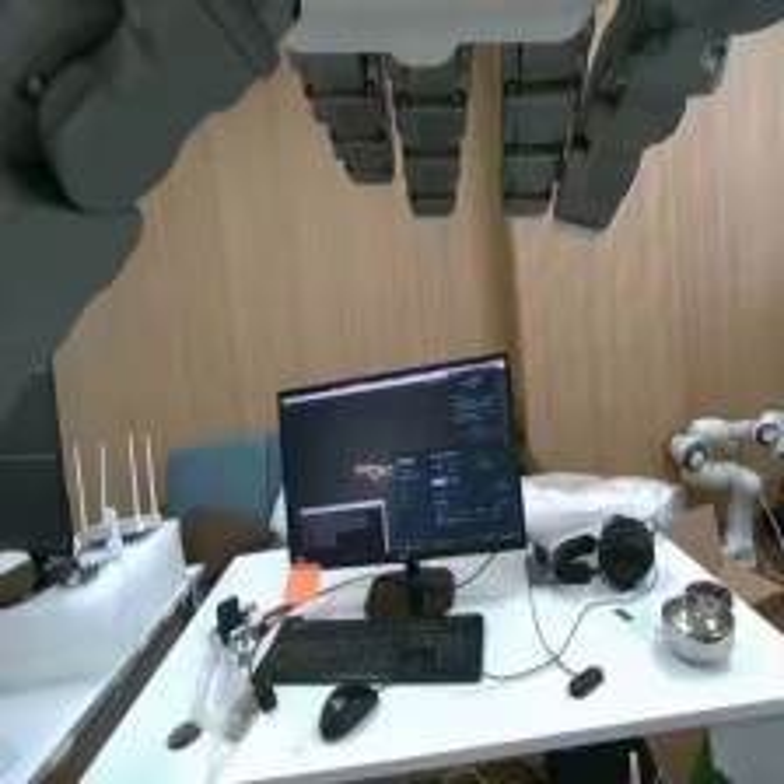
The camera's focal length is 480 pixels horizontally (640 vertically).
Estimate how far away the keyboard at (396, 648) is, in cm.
99.6
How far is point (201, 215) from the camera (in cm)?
281.1
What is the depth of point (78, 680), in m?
1.025
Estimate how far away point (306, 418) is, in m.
1.148
